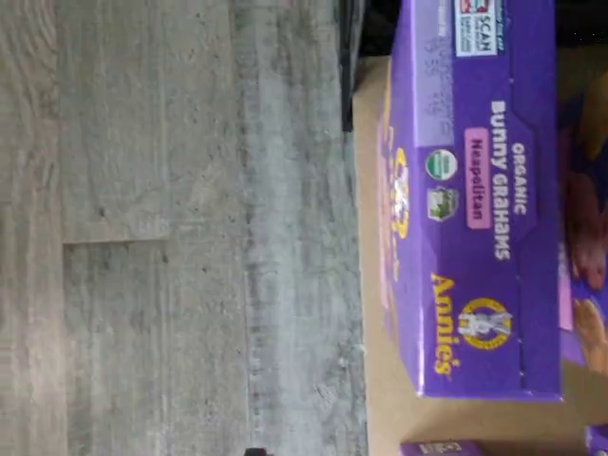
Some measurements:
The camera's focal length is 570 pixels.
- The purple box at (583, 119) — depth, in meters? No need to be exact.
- 0.28 meters.
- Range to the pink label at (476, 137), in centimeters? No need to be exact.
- 18 centimeters.
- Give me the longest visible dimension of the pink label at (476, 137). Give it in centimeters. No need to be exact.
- 3 centimeters.
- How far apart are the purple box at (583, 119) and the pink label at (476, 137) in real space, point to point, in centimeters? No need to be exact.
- 13 centimeters.
